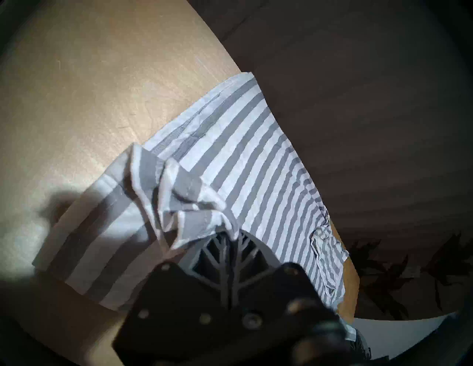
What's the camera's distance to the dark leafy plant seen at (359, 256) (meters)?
1.171 meters
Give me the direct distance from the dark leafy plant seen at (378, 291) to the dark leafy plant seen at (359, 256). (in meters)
0.281 meters
